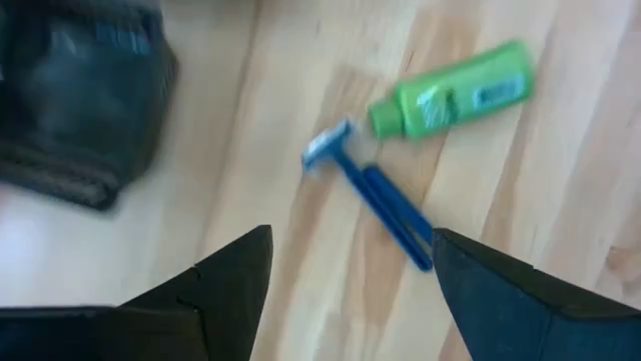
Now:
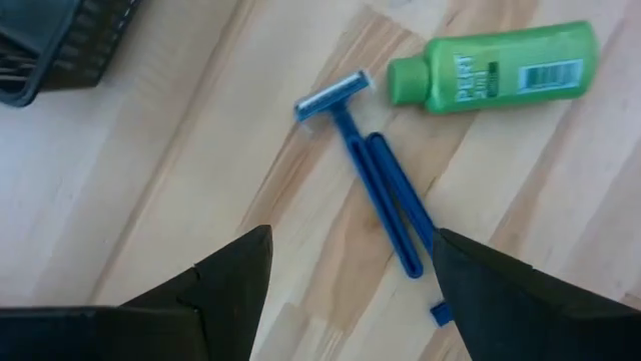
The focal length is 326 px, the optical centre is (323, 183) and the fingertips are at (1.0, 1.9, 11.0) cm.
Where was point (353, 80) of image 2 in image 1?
[342, 130]
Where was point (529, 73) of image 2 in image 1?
[480, 94]
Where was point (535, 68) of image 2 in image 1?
[484, 89]
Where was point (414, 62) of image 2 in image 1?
[386, 106]
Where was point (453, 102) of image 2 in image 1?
[424, 130]
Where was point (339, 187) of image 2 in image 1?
[349, 213]
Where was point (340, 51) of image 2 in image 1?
[326, 108]
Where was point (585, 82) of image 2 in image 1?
[528, 89]
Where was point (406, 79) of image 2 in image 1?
[383, 120]
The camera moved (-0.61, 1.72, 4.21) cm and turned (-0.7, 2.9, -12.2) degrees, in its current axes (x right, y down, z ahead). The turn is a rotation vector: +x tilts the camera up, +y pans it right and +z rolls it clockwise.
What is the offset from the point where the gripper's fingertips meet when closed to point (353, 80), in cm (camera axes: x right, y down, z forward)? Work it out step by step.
Same point in image 1: (342, 130)
Lens distortion: small
Without the rotation = (342, 130) rotated by (0.7, -2.9, 12.2) degrees = (337, 130)
Parallax in y = 130 − 80 = 50 px
Pixels from centre = 130 − 183 = -53 px
Depth = (focal length × move down − pixels from centre × move ahead) / parallax = (326 × 1.72 − (-53) × 4.21) / 50 = (560.72 − (-223.13)) / 50 = 783.85 / 50 = 15.7 cm
Right of the camera = (x − centre x) × depth / focal length = (353 − 323) × 15.7 / 326 = 1.4 cm
Down from the camera = (y − centre y) × depth / focal length = (80 − 183) × 15.7 / 326 = -5.0 cm
Offset = (right, down, depth) − fingertips = (1.4, -5.0, 15.7) − (1.0, 1.9, 11.0) = (0.4, -6.9, 4.7) cm
Would the fingertips close on that exact spot? no
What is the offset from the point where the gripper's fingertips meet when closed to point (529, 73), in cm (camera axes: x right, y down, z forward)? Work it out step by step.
Same point in image 1: (480, 94)
Lens distortion: small
Without the rotation = (480, 94) rotated by (0.7, -2.9, 12.2) degrees = (476, 125)
Parallax in x = 476 − 529 = -53 px
Pixels from centre = 476 − 323 = 153 px
Depth = (focal length × move right − pixels from centre × move ahead) / parallax = (326 × (-0.61) − 153 × 4.21) / (-53) = (-198.86 − 644.13) / (-53) = -842.99 / (-53) = 15.9 cm
Right of the camera ≈ 10.2 cm
Down from the camera ≈ -5.4 cm
Offset = (right, down, depth) − fingertips = (10.2, -5.4, 15.9) − (1.0, 1.9, 11.0) = (9.2, -7.3, 4.9) cm
Would the fingertips close on that exact spot? no
